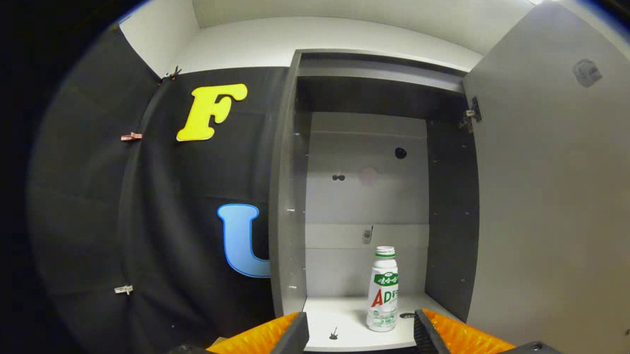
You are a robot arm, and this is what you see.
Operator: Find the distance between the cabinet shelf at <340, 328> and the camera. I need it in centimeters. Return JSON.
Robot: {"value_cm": 36.5}
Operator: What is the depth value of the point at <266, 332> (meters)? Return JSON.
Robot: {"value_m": 0.102}
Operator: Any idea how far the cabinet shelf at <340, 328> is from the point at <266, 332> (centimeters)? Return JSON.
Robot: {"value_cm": 36.9}
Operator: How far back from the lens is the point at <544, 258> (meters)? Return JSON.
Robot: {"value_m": 0.157}
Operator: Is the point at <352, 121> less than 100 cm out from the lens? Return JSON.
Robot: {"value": true}
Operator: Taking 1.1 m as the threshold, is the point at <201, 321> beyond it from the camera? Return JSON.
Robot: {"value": false}
